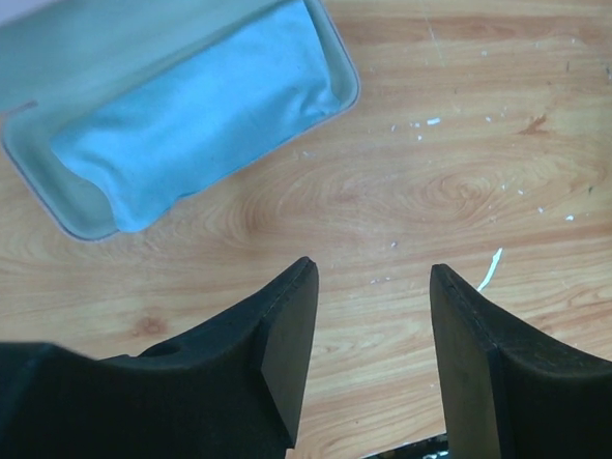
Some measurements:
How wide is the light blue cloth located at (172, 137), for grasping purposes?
0.058 m
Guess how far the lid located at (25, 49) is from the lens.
0.202 m
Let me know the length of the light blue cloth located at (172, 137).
0.128 m
